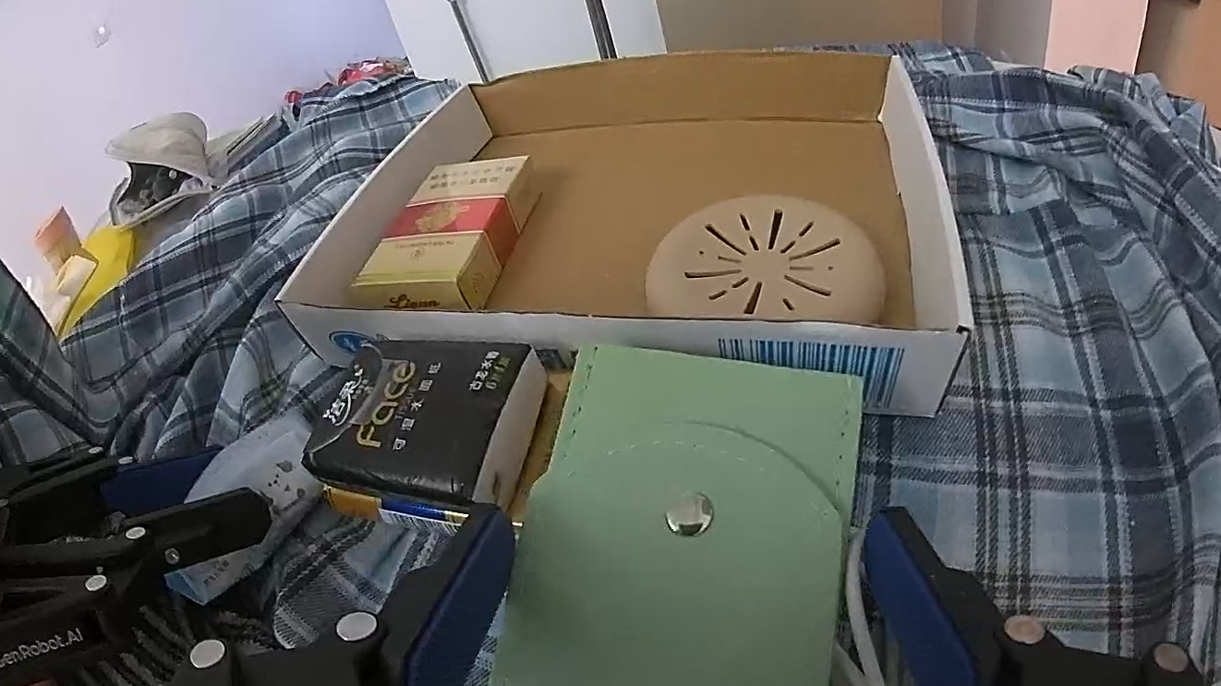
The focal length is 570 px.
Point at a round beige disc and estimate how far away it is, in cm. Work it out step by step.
Pixel: (764, 271)
Edge pixels: (654, 253), (881, 262)
Apparent span = sqrt((881 - 654)^2 + (262 - 253)^2) = 227 px
Physical span: about 7.8 cm
Depth = focal length * physical span / apparent span = 570 * 7.8 / 227 = 19.6 cm
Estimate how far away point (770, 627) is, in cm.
10.3
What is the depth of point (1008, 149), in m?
0.23
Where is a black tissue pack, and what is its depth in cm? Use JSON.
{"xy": [428, 419], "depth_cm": 13.4}
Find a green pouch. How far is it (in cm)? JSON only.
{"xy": [686, 578], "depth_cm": 11.0}
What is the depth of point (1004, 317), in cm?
17.9
